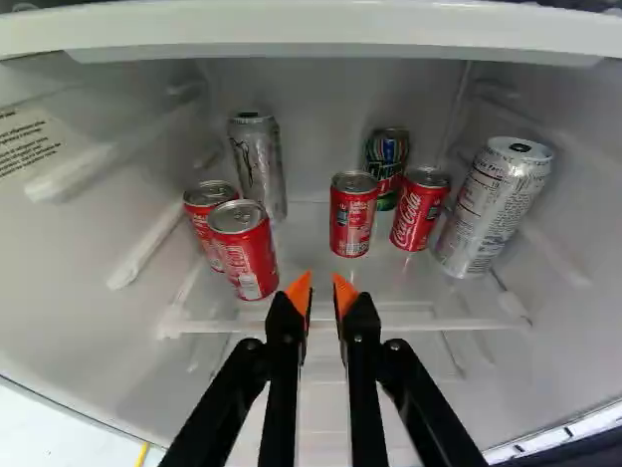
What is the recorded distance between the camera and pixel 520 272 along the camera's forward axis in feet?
0.818

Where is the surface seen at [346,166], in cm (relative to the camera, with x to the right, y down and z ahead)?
(6.3, -11.4, 41.2)

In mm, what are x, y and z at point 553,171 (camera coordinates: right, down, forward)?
(230, -59, 211)

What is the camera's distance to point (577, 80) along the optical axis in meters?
0.189

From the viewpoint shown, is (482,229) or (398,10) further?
(482,229)

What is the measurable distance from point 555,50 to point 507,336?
0.295 metres

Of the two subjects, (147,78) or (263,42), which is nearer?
(263,42)

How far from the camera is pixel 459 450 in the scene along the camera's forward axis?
7.3cm

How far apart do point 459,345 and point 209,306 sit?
380mm

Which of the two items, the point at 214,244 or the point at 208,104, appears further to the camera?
the point at 208,104

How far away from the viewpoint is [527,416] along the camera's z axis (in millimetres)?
235

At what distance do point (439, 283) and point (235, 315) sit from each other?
263 millimetres

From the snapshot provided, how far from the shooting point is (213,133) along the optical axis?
37.3 cm

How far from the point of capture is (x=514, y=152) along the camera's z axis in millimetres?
206

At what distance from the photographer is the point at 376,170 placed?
1.169 feet

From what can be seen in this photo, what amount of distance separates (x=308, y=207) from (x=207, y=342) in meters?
0.264

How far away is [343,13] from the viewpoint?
10.1cm
